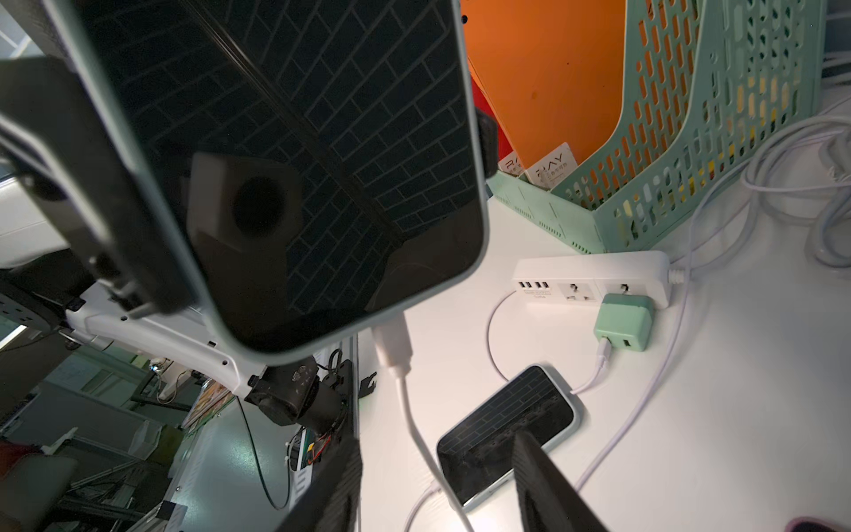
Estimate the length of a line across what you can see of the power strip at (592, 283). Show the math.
Real size ≈ 5.2 cm
Edge pixels: (592, 255), (592, 304)
Apparent size = 304 − 255 = 49 px
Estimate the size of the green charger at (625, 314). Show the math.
Real size ≈ 4.9 cm
Edge pixels: (618, 347), (630, 295)
Apparent size = √((630 − 618)² + (347 − 295)²) = 53 px
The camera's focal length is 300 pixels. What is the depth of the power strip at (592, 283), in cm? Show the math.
Depth = focal length × real size ÷ apparent size = 300 × 5.2 ÷ 49 = 31.8 cm
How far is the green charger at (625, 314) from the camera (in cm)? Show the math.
Depth = focal length × real size ÷ apparent size = 300 × 4.9 ÷ 53 = 27.7 cm
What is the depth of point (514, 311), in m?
0.40
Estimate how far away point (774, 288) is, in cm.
24.8
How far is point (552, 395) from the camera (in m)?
0.29
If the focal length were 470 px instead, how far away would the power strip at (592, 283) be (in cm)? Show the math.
Depth = focal length × real size ÷ apparent size = 470 × 5.2 ÷ 49 = 49.9 cm
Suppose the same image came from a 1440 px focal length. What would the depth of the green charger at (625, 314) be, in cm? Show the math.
Depth = focal length × real size ÷ apparent size = 1440 × 4.9 ÷ 53 = 133.1 cm
